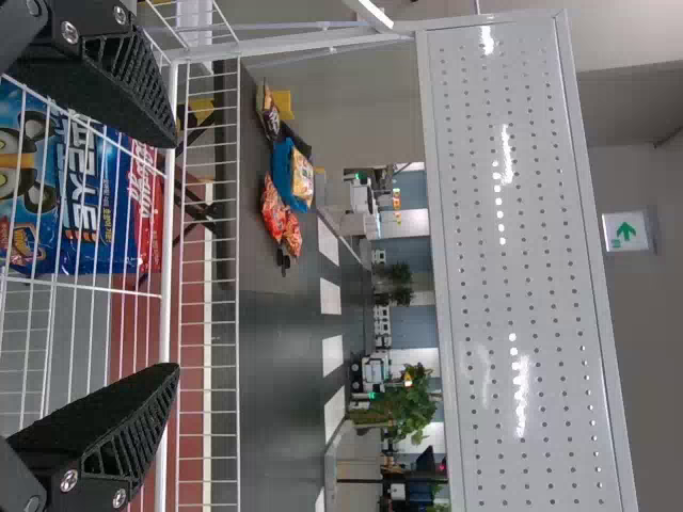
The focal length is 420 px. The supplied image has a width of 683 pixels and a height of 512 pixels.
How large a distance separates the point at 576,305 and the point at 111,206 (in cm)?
55.8

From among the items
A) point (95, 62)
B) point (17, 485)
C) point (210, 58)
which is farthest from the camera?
point (210, 58)

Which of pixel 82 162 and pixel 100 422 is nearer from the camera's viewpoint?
pixel 100 422

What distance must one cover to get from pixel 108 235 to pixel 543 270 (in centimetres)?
51.5

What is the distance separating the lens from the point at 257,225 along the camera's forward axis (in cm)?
146.7

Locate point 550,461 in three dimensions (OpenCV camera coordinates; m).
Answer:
(0.222, 0.227, 0.454)

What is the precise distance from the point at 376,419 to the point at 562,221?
7414mm

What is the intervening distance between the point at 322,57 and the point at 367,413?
6.766 metres

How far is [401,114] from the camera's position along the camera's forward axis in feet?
6.195

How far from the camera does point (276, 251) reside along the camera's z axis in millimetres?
1652

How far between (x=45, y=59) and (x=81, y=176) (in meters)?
0.441

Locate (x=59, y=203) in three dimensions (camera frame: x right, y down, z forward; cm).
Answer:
(-31.8, -5.6, 46.1)

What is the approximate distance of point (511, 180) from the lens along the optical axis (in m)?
0.506

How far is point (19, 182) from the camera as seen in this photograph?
0.452 meters

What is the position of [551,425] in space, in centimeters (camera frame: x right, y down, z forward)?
(22.6, 19.0, 45.9)

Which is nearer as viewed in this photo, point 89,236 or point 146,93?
point 146,93

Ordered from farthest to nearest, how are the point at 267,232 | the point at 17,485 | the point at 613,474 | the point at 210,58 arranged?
the point at 267,232
the point at 210,58
the point at 613,474
the point at 17,485

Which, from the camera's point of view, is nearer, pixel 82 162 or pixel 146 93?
pixel 146 93

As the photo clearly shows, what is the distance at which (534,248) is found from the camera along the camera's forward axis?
1.608 feet

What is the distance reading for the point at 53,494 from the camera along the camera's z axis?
9.1 cm

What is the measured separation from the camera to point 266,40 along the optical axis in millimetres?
573

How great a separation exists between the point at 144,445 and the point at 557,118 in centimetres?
54.9

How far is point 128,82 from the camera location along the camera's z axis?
120mm
